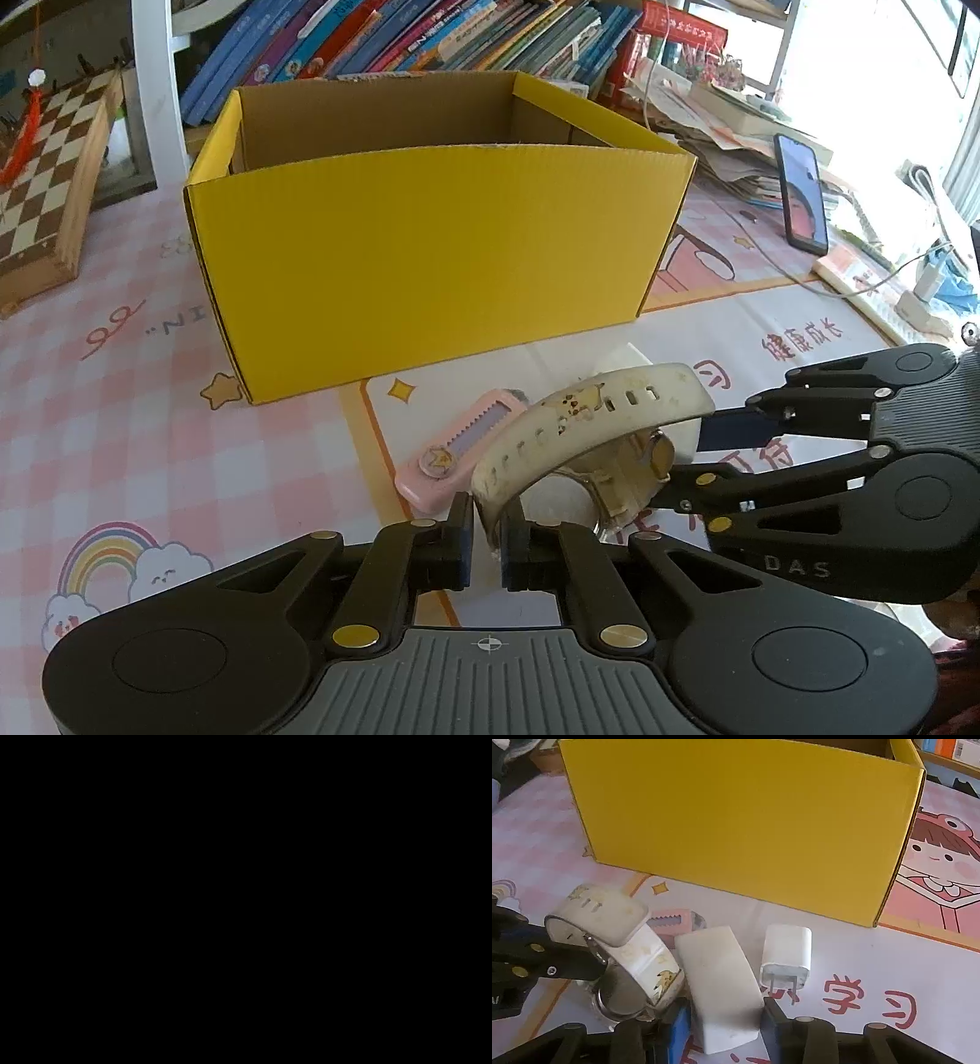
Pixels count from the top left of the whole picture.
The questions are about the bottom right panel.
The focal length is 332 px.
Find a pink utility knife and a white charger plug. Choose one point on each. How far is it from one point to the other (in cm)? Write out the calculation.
Pink utility knife: pixel (672, 920), depth ≈ 20.8 cm
White charger plug: pixel (786, 957), depth ≈ 17.3 cm
Difference across the image ≈ 6.8 cm
Depth difference = 20.8 - 17.3 = 3.5 cm
Distance = sqrt(difference across the image^2 + depth difference^2) = sqrt(6.8^2 + 3.5^2) = 7.6 cm
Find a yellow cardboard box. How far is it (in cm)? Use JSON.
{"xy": [746, 809], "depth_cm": 18.3}
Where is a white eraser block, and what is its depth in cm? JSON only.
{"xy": [719, 986], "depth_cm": 12.8}
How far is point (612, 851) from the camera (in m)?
0.260
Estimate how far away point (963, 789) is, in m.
0.528
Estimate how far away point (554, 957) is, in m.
0.129
